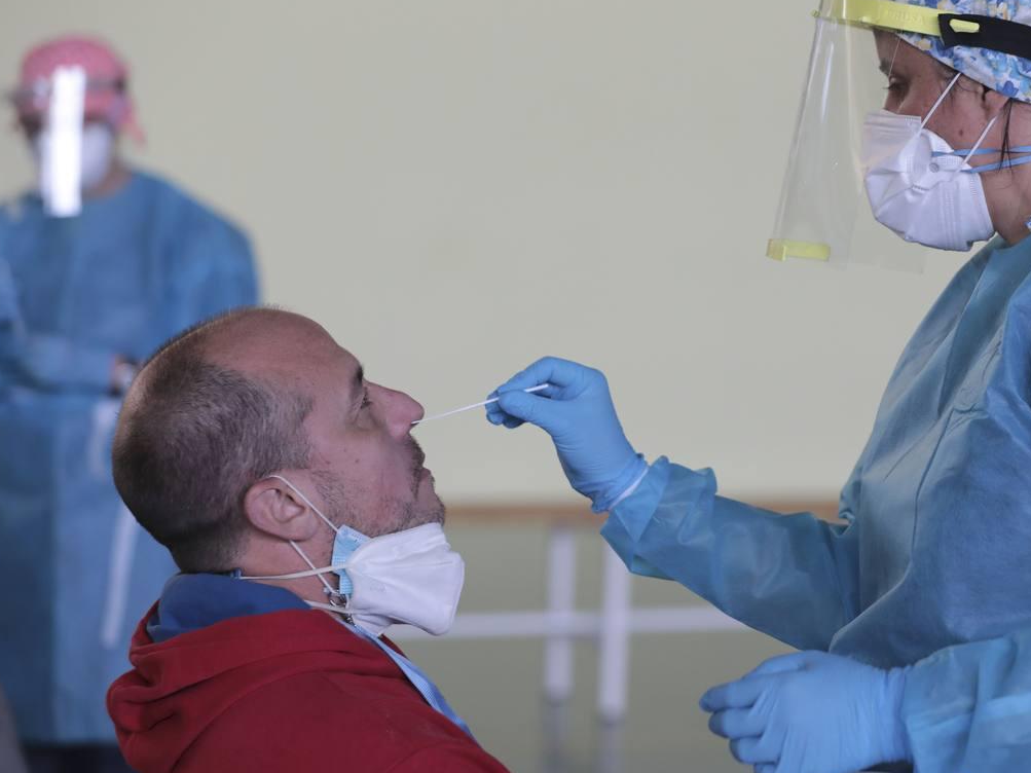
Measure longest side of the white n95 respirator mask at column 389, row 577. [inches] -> About 6.0 inches.
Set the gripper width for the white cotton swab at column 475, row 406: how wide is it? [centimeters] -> The white cotton swab at column 475, row 406: about 0.3 centimeters.
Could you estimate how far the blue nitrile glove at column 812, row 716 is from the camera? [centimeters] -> Maybe 138.4 centimeters.
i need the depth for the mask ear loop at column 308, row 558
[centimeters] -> 150.0 centimeters from the camera.
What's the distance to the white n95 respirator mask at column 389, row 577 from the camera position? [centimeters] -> Roughly 150.9 centimeters from the viewpoint.
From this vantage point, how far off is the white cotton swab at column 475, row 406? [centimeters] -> Somewhere near 161.6 centimeters.
